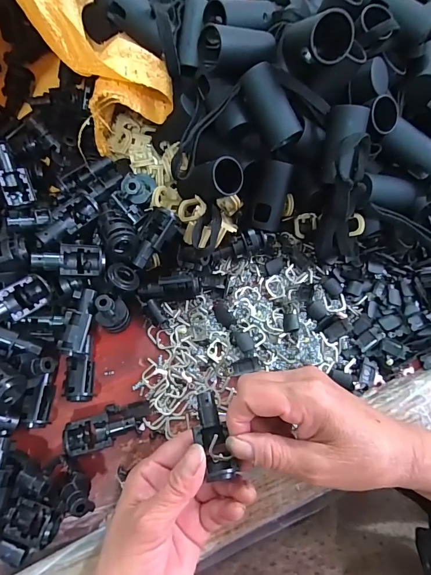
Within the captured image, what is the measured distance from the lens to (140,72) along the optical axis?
302 millimetres

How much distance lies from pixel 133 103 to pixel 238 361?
0.24 m

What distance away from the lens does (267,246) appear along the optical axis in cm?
34.9

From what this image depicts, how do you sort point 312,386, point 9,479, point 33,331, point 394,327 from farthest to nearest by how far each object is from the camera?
point 394,327 → point 33,331 → point 9,479 → point 312,386

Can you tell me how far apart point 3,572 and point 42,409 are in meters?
0.11

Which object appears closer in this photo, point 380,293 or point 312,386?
point 312,386

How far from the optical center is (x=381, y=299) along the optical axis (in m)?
0.33

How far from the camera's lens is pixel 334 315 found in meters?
0.32

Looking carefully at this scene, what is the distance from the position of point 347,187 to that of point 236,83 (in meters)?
0.12

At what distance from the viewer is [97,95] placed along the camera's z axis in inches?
11.65

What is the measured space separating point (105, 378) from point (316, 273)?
216 mm

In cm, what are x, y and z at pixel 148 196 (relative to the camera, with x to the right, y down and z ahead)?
(-6.0, -8.1, 32.2)

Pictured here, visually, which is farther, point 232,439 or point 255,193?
point 255,193

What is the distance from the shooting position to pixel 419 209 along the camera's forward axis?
13.08 inches

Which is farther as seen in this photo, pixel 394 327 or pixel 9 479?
pixel 394 327

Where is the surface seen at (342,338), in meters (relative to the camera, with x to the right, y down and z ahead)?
(0.115, 0.046, 0.324)

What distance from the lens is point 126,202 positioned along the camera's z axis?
32.1cm

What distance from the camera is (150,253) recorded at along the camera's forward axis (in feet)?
1.00

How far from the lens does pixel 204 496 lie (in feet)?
0.80

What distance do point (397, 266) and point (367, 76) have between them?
0.17 meters

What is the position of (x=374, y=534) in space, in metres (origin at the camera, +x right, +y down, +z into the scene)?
(0.128, 0.199, 0.289)

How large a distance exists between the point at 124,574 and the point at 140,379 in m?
0.14

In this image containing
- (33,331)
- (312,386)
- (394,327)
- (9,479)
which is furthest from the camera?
(394,327)
